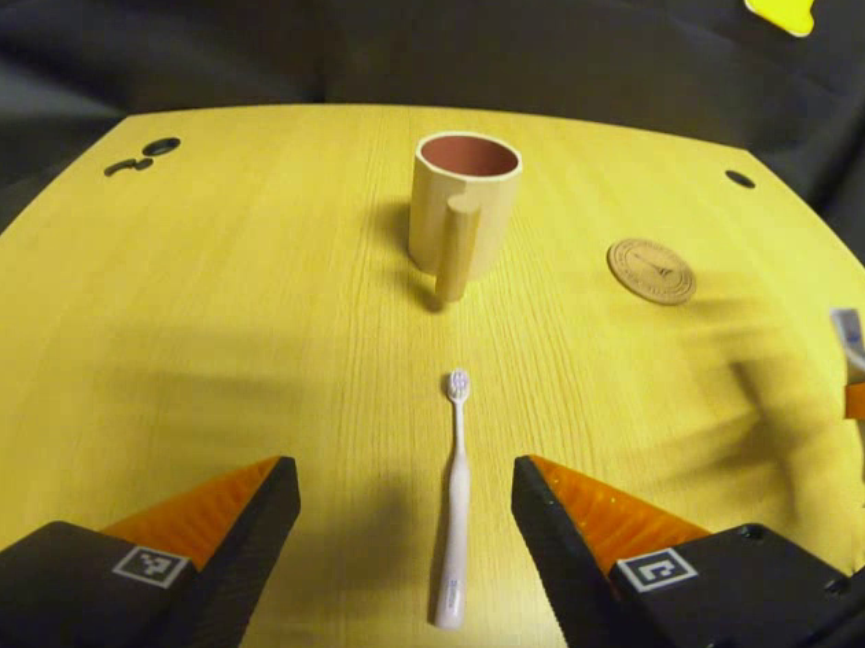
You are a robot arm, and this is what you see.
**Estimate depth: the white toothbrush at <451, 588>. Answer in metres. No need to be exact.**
Around 0.16m

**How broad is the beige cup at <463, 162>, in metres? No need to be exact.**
Around 0.07m

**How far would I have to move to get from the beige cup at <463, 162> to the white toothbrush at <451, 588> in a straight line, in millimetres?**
Around 330mm

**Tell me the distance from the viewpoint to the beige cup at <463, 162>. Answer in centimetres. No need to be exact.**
Around 34cm

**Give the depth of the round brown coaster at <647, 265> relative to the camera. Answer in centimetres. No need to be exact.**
Around 37cm

